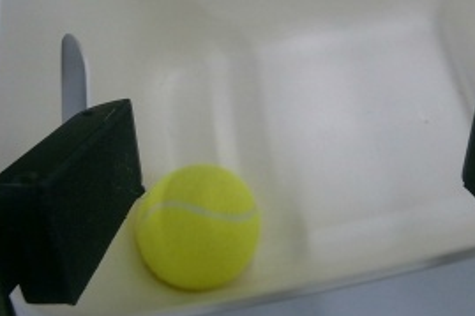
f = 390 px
<question>What would you say the width of the yellow tennis ball is? In centimeters, please.</question>
<answer>6.8 centimeters</answer>
<question>Guess how far the yellow tennis ball is from the lens. In centimeters, please.</question>
<answer>20.5 centimeters</answer>
